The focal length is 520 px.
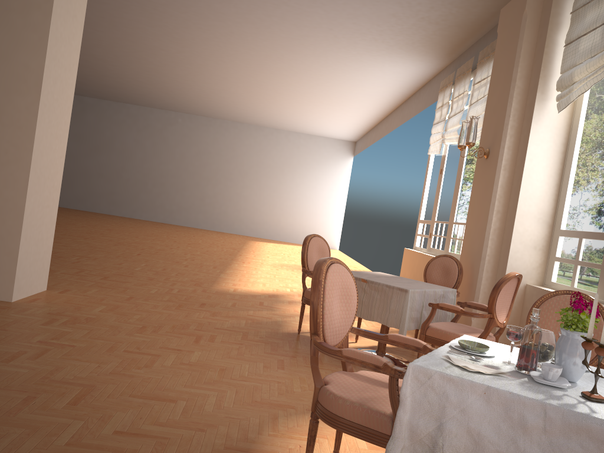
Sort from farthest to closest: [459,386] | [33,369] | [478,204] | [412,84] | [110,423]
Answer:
1. [412,84]
2. [478,204]
3. [33,369]
4. [110,423]
5. [459,386]

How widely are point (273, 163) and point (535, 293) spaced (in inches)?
596

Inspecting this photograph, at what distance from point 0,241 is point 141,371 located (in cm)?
203

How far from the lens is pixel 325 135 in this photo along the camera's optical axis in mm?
18660

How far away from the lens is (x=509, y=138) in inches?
186

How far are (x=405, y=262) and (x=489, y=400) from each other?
727 cm

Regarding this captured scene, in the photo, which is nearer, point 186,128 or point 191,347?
point 191,347

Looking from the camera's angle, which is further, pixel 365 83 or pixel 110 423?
pixel 365 83

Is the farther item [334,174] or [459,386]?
[334,174]

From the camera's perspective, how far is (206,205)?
62.0 feet

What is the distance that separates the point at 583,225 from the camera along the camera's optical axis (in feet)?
13.7

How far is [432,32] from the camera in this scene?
24.9ft

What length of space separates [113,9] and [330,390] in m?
8.69

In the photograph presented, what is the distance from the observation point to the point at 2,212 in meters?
4.30

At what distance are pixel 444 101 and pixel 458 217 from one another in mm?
2310

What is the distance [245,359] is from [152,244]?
752cm

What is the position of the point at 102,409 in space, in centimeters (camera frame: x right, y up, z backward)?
(-98, -87, -257)

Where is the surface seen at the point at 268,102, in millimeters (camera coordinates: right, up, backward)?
(-942, 3609, -14529)

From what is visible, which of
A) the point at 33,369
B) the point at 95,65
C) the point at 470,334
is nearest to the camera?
the point at 33,369

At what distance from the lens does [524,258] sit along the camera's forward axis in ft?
15.1

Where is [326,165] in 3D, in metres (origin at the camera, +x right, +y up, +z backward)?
(0.89, 2.46, -19.06)

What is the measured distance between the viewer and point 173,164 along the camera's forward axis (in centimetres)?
1877

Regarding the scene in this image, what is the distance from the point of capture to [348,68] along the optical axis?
396 inches
